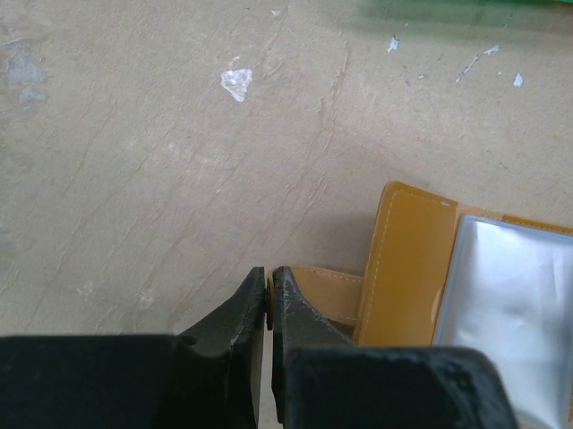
- Estimate depth: pixel column 230, row 98. [cm] Number only.
= 18.2
- What distance is pixel column 536, row 279 from the camera at? [cm] Number only.
= 17.1
- What's the camera's distance to pixel column 402, row 243? [cm] Number only.
= 13.5
- Depth estimate for pixel column 544, row 332, please. [cm] Number only.
= 16.9
- Is pixel column 431, row 183 in excess of 7.6 cm from the lens? Reply YES or NO.
= YES.
- Depth reading at pixel column 195, row 21? [cm] Number only.
= 18.0
- What's the camera depth reading for pixel column 209, row 157? [cm] Number only.
= 18.2
